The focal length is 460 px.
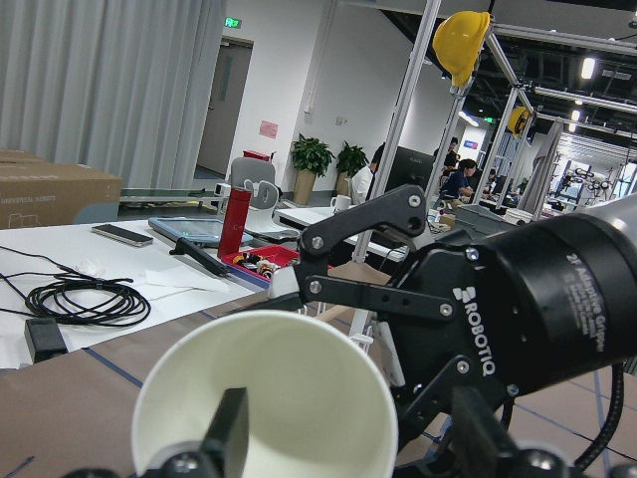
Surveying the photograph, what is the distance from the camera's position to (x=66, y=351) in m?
0.74

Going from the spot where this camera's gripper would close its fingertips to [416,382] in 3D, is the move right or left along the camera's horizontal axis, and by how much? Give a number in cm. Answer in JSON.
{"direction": "right", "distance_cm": 2.9}

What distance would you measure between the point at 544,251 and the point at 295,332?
113 mm

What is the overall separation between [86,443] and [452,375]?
467mm

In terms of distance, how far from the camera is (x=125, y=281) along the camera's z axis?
1.08 metres

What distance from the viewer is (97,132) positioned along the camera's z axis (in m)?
3.77

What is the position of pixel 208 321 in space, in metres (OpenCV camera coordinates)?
(-0.206, 0.147, 0.847)

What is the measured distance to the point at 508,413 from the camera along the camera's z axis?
22.6 cm

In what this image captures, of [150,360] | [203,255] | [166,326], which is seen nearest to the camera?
[150,360]

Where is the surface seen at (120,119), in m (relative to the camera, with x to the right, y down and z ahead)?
(-1.692, -1.024, 3.905)

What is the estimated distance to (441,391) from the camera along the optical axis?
0.20 m

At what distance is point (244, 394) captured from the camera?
145mm

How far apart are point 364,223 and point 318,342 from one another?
5.7 centimetres

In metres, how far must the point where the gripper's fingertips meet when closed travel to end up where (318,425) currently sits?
0.04

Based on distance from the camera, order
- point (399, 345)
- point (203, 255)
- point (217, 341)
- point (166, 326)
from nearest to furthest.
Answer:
point (217, 341), point (399, 345), point (166, 326), point (203, 255)

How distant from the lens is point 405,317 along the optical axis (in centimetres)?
20.1

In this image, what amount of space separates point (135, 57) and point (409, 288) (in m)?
4.25

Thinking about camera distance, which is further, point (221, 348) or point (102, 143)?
point (102, 143)

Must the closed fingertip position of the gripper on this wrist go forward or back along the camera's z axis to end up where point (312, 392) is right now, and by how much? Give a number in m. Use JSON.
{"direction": "forward", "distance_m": 0.029}

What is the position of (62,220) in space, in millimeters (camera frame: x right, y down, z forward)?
(-1610, -127, 2869)

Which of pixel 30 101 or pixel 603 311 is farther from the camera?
pixel 30 101

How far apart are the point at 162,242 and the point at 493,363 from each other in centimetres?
132.4

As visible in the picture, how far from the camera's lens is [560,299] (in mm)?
189

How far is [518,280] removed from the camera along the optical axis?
192mm

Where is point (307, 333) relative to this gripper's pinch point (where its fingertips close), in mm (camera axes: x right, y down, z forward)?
(-18, -22, 18)

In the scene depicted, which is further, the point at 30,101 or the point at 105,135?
the point at 105,135

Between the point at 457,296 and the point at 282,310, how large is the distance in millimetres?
78
